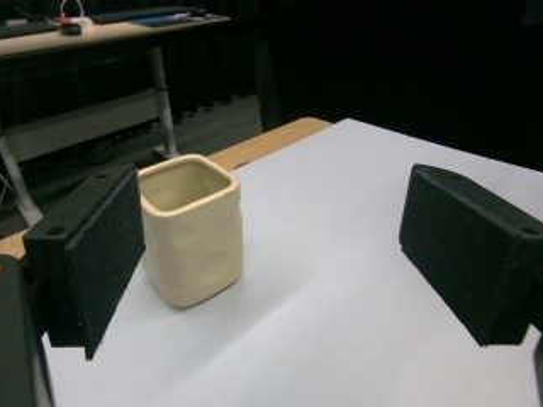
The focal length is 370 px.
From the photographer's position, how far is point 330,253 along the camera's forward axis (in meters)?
0.392

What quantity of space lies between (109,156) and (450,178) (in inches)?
86.50

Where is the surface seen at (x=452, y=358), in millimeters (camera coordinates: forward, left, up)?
(288, -137, -118)

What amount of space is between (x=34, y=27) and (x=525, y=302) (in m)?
1.598

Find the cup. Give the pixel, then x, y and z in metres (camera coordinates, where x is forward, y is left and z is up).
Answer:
[190, 229], at (0.279, 0.062, -0.020)

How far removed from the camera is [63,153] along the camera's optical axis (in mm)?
2011

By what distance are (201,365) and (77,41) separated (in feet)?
3.603

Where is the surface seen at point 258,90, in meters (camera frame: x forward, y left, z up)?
(1.610, 0.058, 0.493)

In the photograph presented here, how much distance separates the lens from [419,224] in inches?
4.21

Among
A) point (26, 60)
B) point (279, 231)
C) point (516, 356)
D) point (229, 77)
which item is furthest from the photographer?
point (229, 77)

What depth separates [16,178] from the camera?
146.6cm

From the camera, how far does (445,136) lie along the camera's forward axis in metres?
1.030

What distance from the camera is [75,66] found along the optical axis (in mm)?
1807

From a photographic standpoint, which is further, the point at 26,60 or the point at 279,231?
the point at 26,60

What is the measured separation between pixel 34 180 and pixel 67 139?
17.06 inches

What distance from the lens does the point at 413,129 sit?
1.109 metres

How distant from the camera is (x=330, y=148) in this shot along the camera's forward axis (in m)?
0.614

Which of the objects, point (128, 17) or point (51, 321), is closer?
point (51, 321)
